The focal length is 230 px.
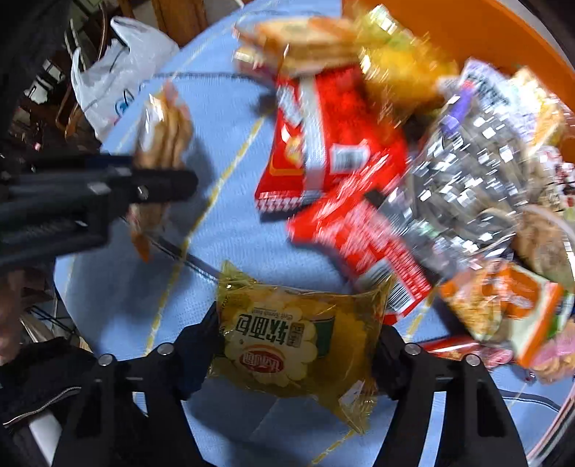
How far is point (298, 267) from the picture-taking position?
0.441ft

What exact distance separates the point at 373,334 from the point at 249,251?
88mm

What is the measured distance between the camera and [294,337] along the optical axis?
0.084 meters

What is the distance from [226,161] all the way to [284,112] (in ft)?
0.225

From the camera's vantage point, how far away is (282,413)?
116 mm

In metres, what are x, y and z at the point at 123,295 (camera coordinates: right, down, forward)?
(-0.141, 0.051, 0.150)

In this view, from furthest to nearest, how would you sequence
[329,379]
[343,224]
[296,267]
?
1. [296,267]
2. [343,224]
3. [329,379]

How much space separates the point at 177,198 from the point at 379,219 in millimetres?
97

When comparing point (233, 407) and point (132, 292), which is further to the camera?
point (132, 292)

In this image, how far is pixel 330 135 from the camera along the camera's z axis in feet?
0.327

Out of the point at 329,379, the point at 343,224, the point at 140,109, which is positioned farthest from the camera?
the point at 140,109

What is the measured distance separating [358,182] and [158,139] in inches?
3.98

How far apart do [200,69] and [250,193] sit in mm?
174

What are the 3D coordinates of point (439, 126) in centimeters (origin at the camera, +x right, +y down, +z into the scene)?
(7.1, -5.2, 7.9)

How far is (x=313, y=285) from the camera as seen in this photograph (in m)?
0.131

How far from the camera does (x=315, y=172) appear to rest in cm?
10.2

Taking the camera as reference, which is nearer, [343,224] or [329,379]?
[329,379]

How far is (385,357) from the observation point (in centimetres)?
7.2

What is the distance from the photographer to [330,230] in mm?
109

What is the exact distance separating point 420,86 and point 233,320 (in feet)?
0.487

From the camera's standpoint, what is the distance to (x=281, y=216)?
0.141 metres

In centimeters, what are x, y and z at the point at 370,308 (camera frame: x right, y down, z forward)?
(3.5, 3.1, 8.7)

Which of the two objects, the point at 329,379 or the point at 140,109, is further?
the point at 140,109
